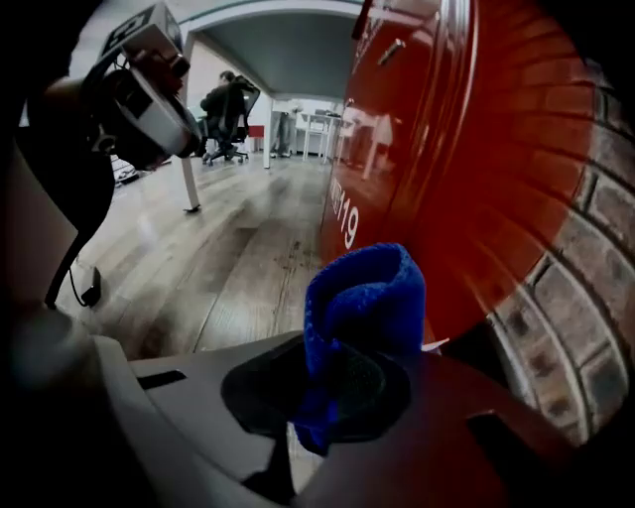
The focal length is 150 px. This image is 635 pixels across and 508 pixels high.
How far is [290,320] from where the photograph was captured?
0.232 metres

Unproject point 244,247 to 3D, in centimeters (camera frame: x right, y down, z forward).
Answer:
(-19.6, -2.1, 36.9)

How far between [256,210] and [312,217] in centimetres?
22.3

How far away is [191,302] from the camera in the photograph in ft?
0.753

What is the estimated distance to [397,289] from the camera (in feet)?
0.234

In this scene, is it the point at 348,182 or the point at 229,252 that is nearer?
the point at 348,182

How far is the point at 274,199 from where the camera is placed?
0.656m

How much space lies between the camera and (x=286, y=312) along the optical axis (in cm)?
24.4

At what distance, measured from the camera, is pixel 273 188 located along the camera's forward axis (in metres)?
0.808

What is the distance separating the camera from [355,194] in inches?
5.98

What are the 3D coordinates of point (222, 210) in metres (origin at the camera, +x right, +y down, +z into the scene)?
(-0.387, -0.180, 0.529)

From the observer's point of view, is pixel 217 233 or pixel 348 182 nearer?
pixel 348 182

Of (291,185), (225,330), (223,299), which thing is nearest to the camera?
(225,330)

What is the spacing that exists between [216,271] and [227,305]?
0.100 metres

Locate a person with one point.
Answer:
(226, 109)

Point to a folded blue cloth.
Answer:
(362, 298)

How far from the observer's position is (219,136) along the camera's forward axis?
1351 millimetres

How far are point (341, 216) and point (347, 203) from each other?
0.026m

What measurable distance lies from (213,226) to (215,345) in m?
0.394
